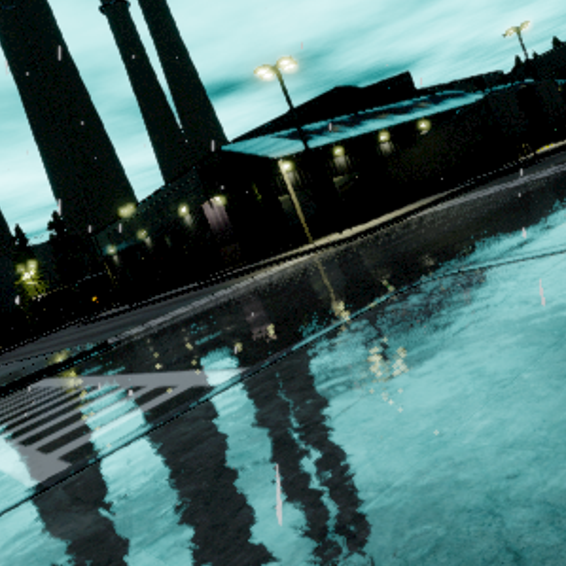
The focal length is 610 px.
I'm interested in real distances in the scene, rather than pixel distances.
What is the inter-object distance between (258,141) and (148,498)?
3802 centimetres

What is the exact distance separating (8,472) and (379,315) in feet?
17.1

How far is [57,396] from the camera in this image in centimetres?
1468

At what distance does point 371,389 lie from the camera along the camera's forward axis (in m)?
4.64

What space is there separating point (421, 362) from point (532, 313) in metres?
1.00

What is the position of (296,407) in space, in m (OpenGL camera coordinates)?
(0.14, -0.98, -5.02)

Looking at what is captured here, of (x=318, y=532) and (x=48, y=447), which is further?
(x=48, y=447)

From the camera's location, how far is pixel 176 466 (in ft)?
16.0

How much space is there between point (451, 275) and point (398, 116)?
37.9m

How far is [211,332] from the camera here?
1497 centimetres

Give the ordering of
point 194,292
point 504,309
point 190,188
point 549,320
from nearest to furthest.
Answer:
point 549,320, point 504,309, point 194,292, point 190,188

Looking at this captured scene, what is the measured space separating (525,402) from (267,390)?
10.1 feet

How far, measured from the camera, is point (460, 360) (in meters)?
4.37

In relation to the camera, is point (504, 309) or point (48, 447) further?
point (48, 447)

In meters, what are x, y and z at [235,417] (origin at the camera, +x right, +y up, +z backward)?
(-0.36, -1.13, -5.53)

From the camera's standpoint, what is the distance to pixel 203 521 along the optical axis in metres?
3.68

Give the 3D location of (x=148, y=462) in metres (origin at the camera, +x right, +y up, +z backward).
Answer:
(-1.02, -1.41, -5.33)

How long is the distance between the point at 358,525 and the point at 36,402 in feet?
45.0

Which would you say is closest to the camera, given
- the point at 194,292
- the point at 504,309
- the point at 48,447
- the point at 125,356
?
the point at 504,309

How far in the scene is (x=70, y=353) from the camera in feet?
77.3

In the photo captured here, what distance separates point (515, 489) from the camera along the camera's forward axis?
251 cm

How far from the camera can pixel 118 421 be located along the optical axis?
9.05 m

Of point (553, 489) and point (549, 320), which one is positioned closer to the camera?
point (553, 489)
